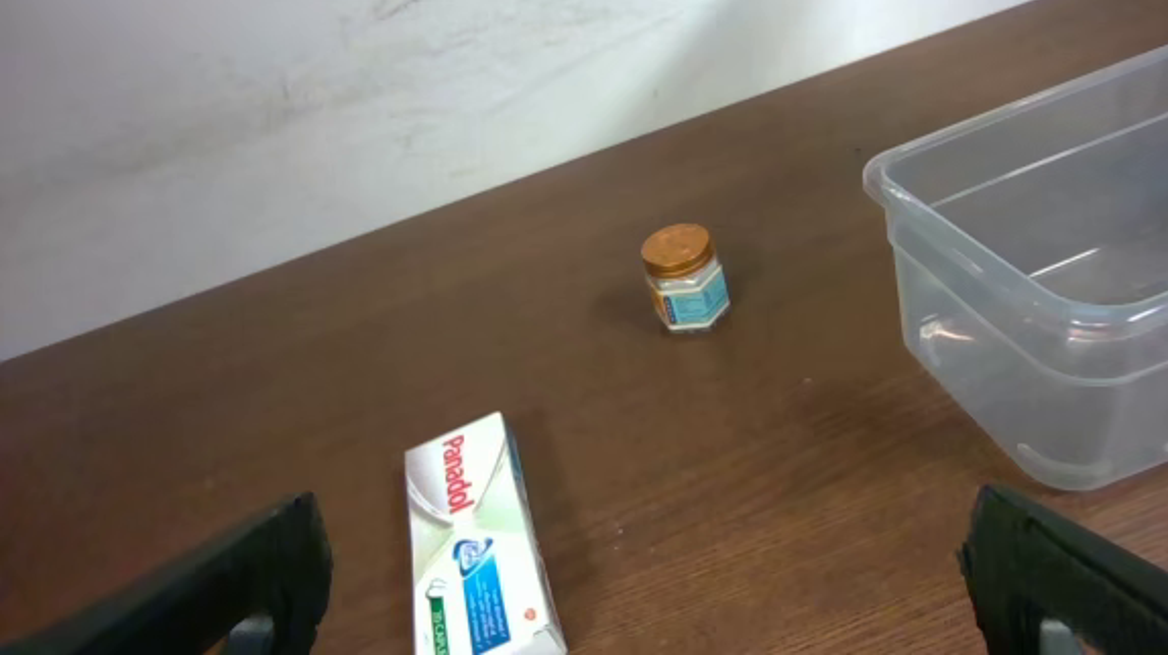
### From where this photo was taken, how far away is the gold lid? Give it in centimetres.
About 36.8 centimeters

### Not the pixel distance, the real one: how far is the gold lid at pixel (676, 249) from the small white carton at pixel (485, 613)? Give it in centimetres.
About 20.4 centimeters

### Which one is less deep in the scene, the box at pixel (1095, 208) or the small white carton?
The small white carton

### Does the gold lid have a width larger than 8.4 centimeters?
No

